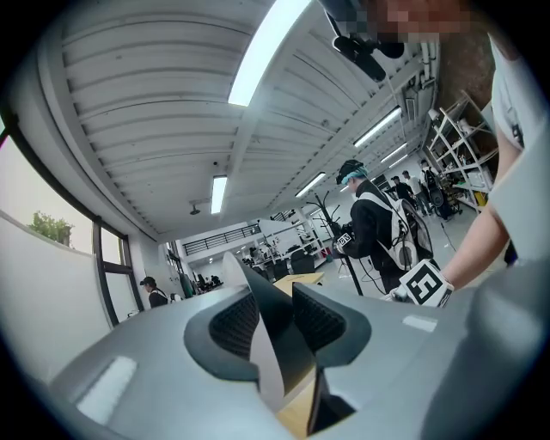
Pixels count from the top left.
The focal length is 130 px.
The z-distance from the camera to the point at <382, 198> is 2.3 ft.
The z-distance from the camera to the point at <386, 245> is 2.1 ft.
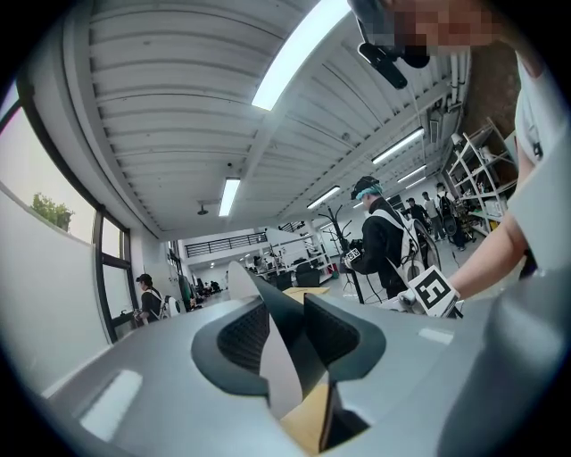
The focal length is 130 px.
The z-distance from the camera to the point at <219, 188> is 7.5 ft.
The z-distance from the camera to the point at <280, 120> is 4.0 ft.
